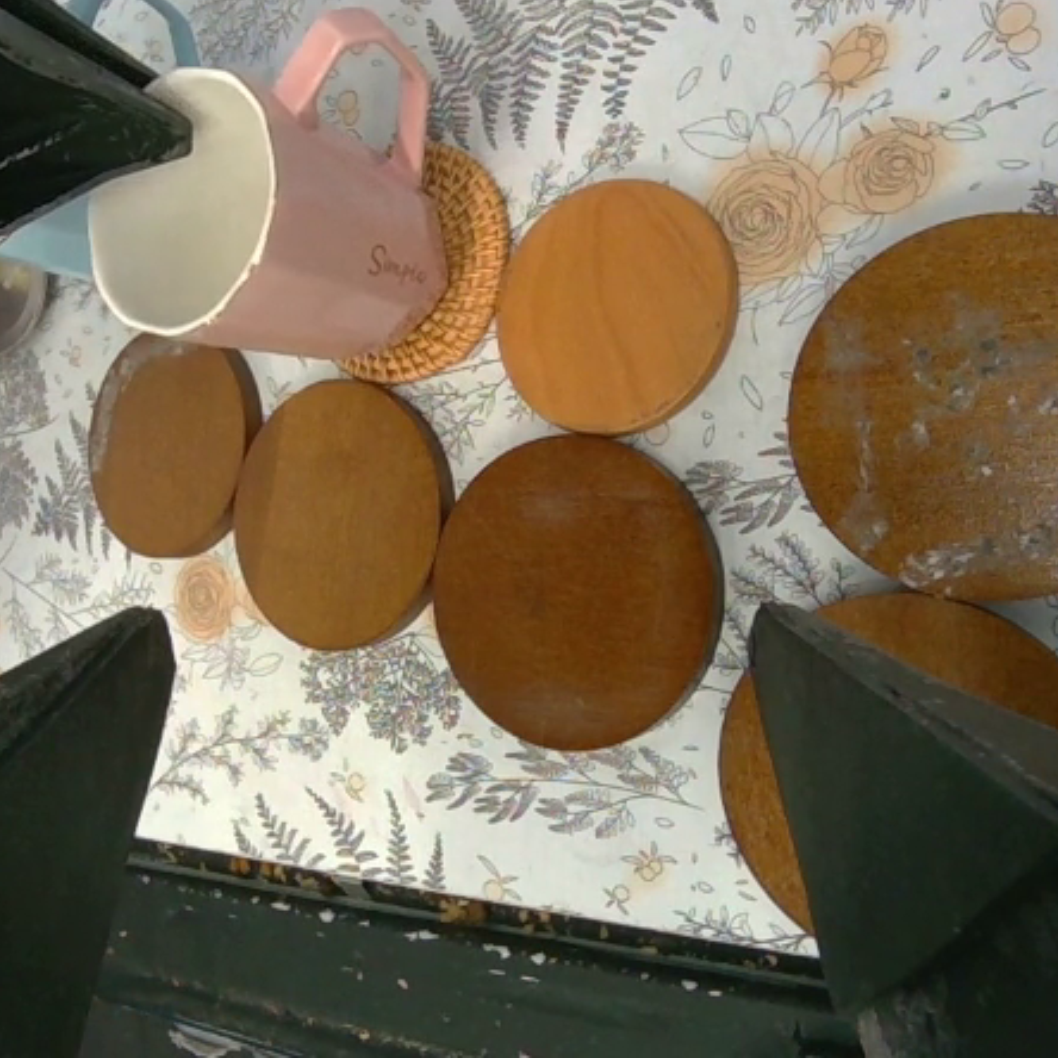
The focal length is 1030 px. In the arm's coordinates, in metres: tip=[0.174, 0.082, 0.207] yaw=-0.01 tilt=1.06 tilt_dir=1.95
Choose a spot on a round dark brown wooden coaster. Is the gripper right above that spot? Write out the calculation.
Round dark brown wooden coaster: pixel (577, 568)
Going straight down, the gripper lands at: (839, 589)
Gap right in the picture ~ -0.084 m
Gap up in the picture ~ 0.007 m
Picture right, in the arm's axes = (cos(yaw), sin(yaw)) = (cos(-0.01), sin(-0.01)) = (1.000, -0.010)
Picture up, in the arm's axes = (-sin(yaw), cos(yaw)) = (0.010, 1.000)
Move = gap right * picture right + gap up * picture up = -0.084 * (1.000, -0.010) + 0.007 * (0.010, 1.000) = (-0.084, 0.008) m
Goal = tip + move = (0.174, 0.082) + (-0.084, 0.008) = (0.090, 0.090) m
Length of the move = sqrt((-0.084)**2 + 0.008**2) = 0.084 m
Lined up (within 0.02 m)? 0.084 >= 0.02, so no
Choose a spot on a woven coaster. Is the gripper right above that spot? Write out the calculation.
Woven coaster: pixel (465, 194)
Going straight down, the gripper lands at: (839, 589)
Gap right in the picture ~ -0.134 m
Gap up in the picture ~ 0.150 m
Picture right, in the arm's axes = (cos(yaw), sin(yaw)) = (cos(-0.01), sin(-0.01)) = (1.000, -0.010)
Picture up, in the arm's axes = (-sin(yaw), cos(yaw)) = (0.010, 1.000)
Move = gap right * picture right + gap up * picture up = -0.134 * (1.000, -0.010) + 0.150 * (0.010, 1.000) = (-0.133, 0.151) m
Goal = tip + move = (0.174, 0.082) + (-0.133, 0.151) = (0.041, 0.233) m
Length of the move = sqrt((-0.133)**2 + 0.151**2) = 0.201 m
Lined up (within 0.02 m)? 0.201 >= 0.02, so no
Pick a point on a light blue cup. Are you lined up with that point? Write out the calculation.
Light blue cup: pixel (65, 246)
Going straight down, the gripper lands at: (839, 589)
Gap right in the picture ~ -0.255 m
Gap up in the picture ~ 0.129 m
Picture right, in the arm's axes = (cos(yaw), sin(yaw)) = (cos(-0.01), sin(-0.01)) = (1.000, -0.010)
Picture up, in the arm's axes = (-sin(yaw), cos(yaw)) = (0.010, 1.000)
Move = gap right * picture right + gap up * picture up = -0.255 * (1.000, -0.010) + 0.129 * (0.010, 1.000) = (-0.254, 0.132) m
Goal = tip + move = (0.174, 0.082) + (-0.254, 0.132) = (-0.080, 0.214) m
Length of the move = sqrt((-0.254)**2 + 0.132**2) = 0.286 m
Lined up (within 0.02 m)? 0.286 >= 0.02, so no
